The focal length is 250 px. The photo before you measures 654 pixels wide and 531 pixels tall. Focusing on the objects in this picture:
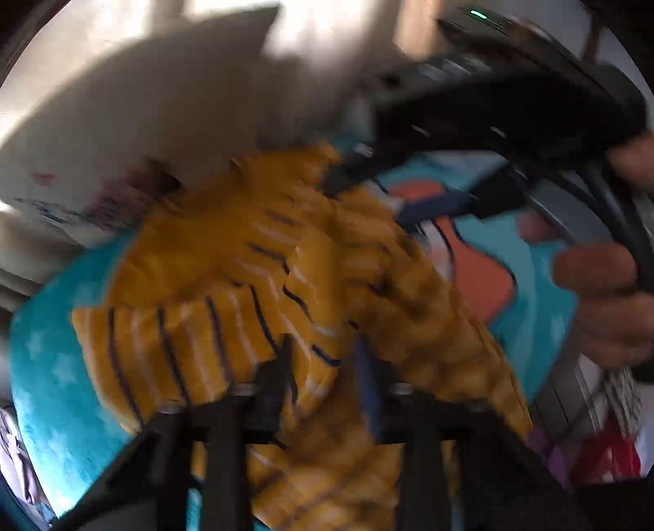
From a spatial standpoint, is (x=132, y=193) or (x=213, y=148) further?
(x=213, y=148)

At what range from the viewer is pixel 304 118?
0.369 metres

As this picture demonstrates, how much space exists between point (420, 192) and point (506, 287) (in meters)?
0.177

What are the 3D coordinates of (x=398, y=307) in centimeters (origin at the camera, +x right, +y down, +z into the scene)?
(6.3, 2.9, 21.1)

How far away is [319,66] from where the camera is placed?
28.6 cm

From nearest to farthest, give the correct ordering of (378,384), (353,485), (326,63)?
(378,384) → (353,485) → (326,63)

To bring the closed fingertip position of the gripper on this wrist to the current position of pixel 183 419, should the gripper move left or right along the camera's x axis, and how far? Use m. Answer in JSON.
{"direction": "left", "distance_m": 0.044}

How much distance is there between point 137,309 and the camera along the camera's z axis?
0.635ft

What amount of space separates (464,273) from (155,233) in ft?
1.200

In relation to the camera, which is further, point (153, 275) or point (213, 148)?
point (213, 148)

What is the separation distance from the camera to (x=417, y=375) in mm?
184

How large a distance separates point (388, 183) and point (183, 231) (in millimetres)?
273

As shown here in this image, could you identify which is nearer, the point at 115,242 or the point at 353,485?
the point at 353,485

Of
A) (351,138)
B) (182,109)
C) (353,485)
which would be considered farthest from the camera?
(351,138)

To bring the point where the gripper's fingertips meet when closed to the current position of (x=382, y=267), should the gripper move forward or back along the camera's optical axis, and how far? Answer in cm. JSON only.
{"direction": "forward", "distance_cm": 9.2}

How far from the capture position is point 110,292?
200 mm

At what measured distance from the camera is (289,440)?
16.6 centimetres

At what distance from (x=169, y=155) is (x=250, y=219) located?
5.04 inches

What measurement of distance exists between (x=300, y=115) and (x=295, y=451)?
44.8 centimetres

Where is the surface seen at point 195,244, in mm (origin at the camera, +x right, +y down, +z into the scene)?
(-137, -31, 241)

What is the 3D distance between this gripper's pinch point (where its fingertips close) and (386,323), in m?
0.090

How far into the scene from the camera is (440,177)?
35.4cm

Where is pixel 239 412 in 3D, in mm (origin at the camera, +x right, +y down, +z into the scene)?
(-27, 43, 66)

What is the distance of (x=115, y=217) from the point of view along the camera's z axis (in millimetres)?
232

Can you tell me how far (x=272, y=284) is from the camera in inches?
8.68

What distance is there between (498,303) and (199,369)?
1.062 ft

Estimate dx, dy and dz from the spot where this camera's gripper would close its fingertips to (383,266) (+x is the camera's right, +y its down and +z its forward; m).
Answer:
(0.052, -0.041, 0.093)
